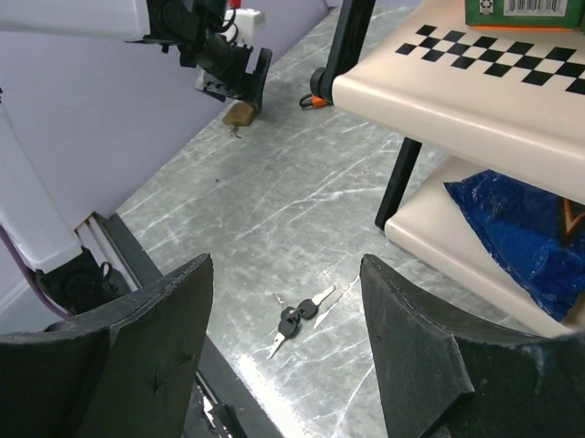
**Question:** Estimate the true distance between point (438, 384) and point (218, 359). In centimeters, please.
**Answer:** 42.6 centimeters.

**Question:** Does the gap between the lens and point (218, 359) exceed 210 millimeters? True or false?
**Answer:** True.

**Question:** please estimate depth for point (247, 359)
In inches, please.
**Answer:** 16.9 inches.

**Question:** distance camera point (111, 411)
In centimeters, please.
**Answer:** 7.1 centimeters.

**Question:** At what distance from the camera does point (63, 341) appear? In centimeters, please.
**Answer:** 5.8 centimeters.

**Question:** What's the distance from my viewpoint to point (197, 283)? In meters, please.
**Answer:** 0.126 meters.

